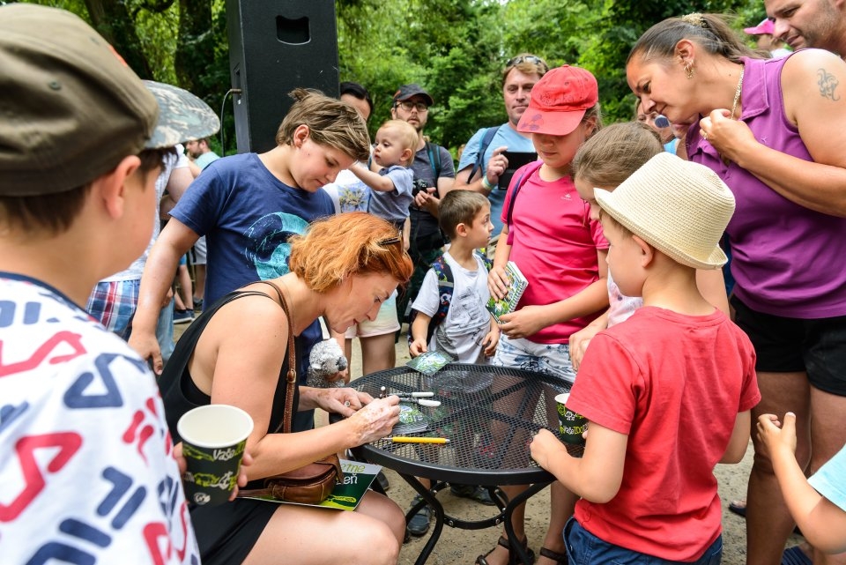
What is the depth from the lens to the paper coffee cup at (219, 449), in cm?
106.9
